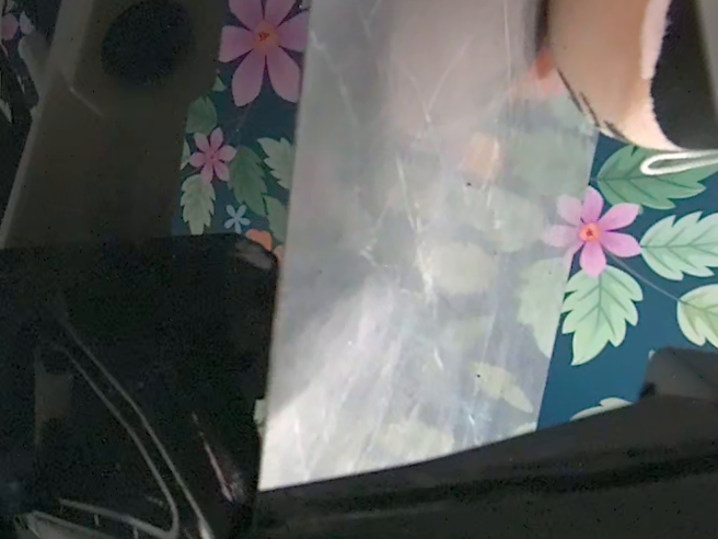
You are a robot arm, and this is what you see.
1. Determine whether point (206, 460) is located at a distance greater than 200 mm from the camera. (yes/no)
no
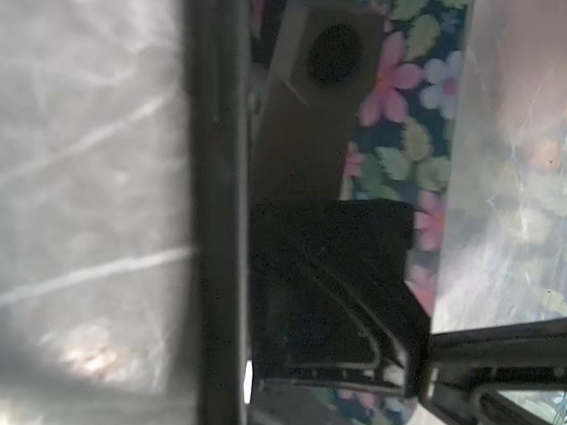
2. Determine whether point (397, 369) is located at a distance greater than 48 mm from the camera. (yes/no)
yes
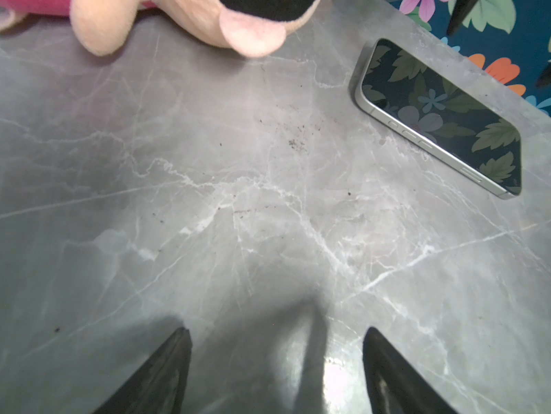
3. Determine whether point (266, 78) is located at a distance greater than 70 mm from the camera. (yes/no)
yes
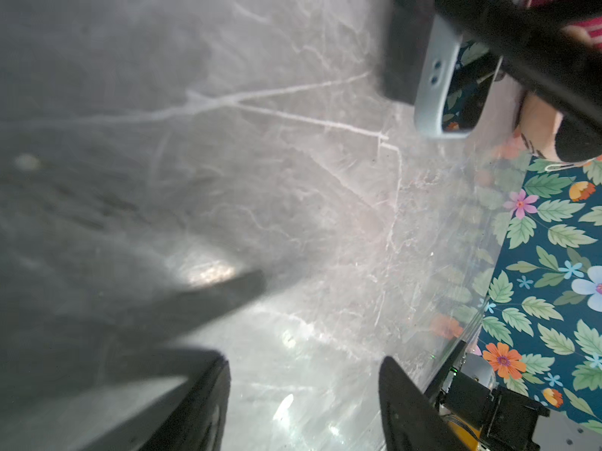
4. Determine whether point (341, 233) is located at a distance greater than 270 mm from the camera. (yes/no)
no
